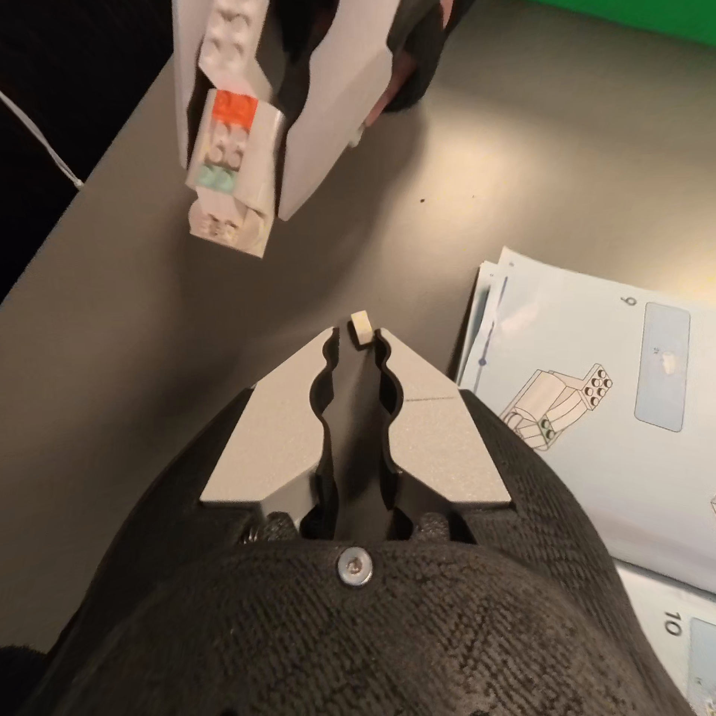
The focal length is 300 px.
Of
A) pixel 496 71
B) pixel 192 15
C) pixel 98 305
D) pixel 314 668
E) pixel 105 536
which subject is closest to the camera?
pixel 314 668

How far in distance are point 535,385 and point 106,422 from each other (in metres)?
0.20

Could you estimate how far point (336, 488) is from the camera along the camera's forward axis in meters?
0.14

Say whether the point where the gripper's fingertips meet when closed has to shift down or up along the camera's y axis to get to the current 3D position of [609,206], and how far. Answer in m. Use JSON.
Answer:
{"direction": "up", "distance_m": 0.072}

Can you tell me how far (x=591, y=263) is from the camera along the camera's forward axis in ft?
0.53

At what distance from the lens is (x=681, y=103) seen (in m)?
0.18

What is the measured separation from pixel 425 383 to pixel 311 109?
101 mm

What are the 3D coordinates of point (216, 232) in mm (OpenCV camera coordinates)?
(-55, -48, 116)

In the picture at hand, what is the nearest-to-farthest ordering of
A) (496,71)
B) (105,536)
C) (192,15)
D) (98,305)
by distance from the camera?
(192,15) < (105,536) < (98,305) < (496,71)

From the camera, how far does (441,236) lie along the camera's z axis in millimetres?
168

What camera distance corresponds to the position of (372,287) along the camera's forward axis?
6.39 inches

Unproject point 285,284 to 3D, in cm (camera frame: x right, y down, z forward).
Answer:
(-3.9, -4.0, 16.3)

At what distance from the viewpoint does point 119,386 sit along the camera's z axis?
15.2 cm

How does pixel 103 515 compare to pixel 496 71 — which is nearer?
pixel 103 515

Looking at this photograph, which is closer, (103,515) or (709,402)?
(709,402)

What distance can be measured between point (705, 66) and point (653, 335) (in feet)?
0.68

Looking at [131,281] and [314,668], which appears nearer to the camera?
[314,668]

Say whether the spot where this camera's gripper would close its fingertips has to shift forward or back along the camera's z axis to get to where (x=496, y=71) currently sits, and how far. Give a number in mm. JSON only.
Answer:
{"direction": "forward", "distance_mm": 38}

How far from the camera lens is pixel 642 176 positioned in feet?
0.57

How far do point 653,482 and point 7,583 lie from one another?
27.5 cm

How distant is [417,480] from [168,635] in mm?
49

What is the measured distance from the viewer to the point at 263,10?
0.298 feet

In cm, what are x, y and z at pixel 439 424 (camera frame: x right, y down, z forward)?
(2.2, 1.8, 8.2)

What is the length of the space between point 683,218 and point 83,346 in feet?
1.09

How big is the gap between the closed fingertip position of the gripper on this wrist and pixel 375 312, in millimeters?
16

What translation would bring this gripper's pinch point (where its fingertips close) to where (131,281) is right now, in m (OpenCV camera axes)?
(-0.124, -0.028, 0.011)

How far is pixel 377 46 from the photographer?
0.317ft
